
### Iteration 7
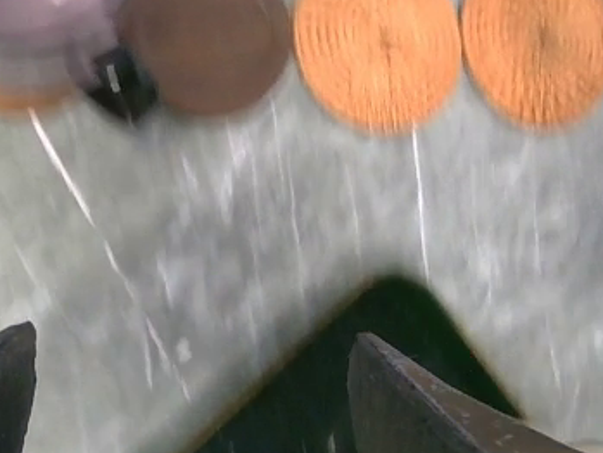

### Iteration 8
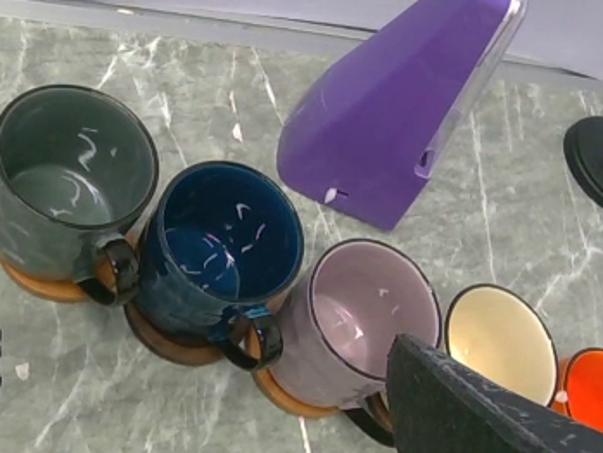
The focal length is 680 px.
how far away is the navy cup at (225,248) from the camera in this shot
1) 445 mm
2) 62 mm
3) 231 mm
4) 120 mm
1

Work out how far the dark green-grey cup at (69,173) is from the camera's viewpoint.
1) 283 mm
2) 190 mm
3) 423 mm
3

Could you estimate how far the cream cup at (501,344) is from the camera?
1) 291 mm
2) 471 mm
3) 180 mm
2

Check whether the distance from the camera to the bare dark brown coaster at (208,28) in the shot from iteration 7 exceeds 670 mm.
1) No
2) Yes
1

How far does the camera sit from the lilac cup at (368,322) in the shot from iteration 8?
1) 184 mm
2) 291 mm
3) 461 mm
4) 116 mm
3

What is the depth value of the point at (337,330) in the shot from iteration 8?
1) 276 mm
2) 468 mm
2

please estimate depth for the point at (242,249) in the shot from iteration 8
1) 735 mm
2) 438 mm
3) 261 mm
2

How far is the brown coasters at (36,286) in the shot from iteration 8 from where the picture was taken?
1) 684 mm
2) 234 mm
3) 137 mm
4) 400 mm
4

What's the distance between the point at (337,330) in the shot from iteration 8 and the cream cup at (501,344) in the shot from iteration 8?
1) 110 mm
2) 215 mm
1

